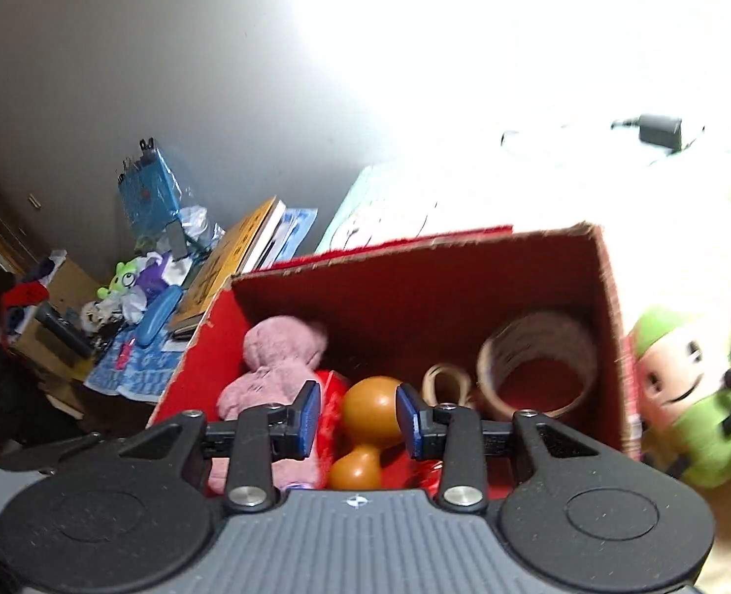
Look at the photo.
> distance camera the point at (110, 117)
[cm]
It's roughly 67.1 centimeters from the lens.
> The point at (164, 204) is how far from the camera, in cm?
74.6 centimeters from the camera.
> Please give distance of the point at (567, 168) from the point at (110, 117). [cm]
I get 97.9 centimeters.
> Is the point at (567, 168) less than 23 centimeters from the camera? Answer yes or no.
no
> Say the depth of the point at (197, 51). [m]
Around 0.518 meters.
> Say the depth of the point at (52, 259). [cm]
Depth: 87.3 centimeters.
